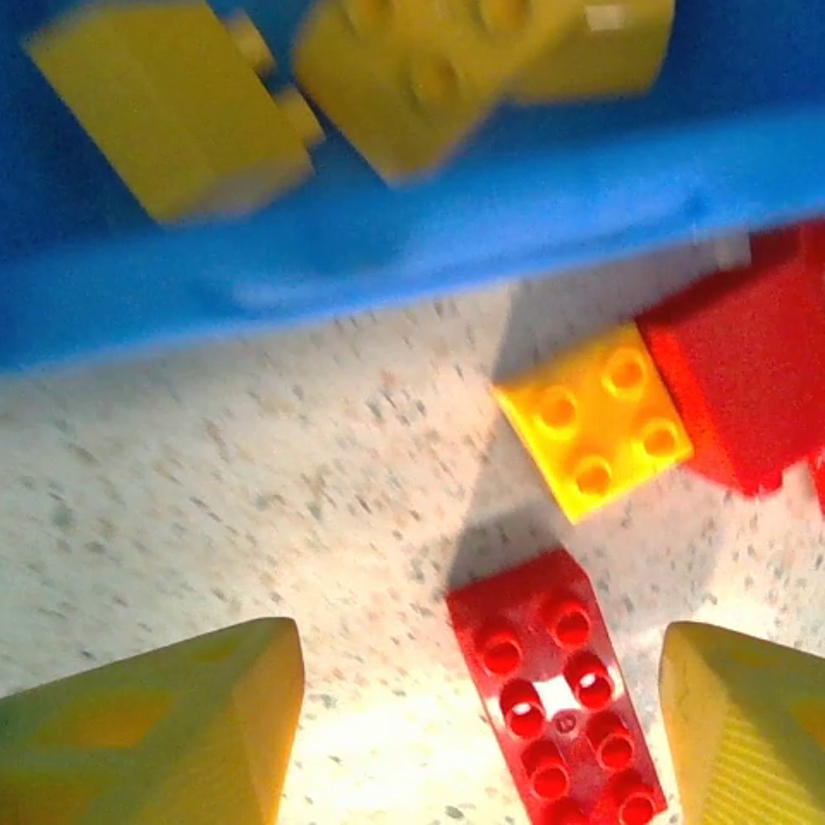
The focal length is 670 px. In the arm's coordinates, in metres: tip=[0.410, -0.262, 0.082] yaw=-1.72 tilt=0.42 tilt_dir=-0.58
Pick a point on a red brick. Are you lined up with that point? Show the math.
Red brick: at (561, 696)
Going straight down, the gripper lands at: (430, 531)
Offset right in the picture ≈ 0.026 m
Offset up in the picture ≈ -0.033 m
Picture right, in the arm's axes = (cos(yaw), sin(yaw)) = (cos(-1.72), sin(-1.72)) = (-0.149, -0.989)
Picture up, in the arm's axes = (-sin(yaw), cos(yaw)) = (0.989, -0.149)
Move = offset right · picture right + offset up · picture up = 0.026 · (-0.149, -0.989) + (-0.033) · (0.989, -0.149) = (-0.037, -0.021) m
Target = tip + move = (0.410, -0.262) + (-0.037, -0.021) = (0.373, -0.283) m
Distance to move = √((-0.037)² + (-0.021)²) = 0.043 m
Lined up (within 0.02 m)? 0.043 ≥ 0.02, so no
